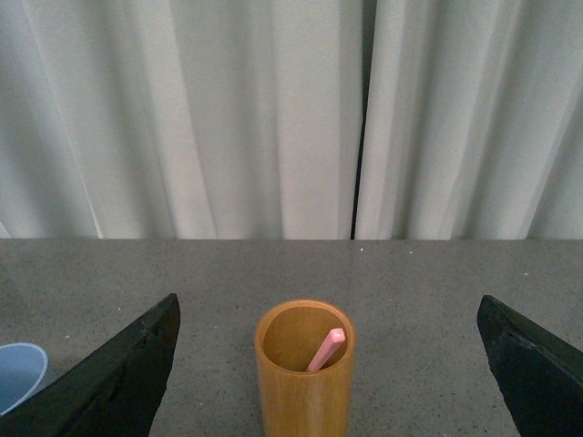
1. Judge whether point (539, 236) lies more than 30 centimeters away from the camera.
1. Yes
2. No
1
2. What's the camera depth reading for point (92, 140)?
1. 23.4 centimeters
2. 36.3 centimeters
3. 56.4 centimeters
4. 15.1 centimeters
3
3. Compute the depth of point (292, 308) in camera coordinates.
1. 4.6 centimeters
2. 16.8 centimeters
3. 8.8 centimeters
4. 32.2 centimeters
4
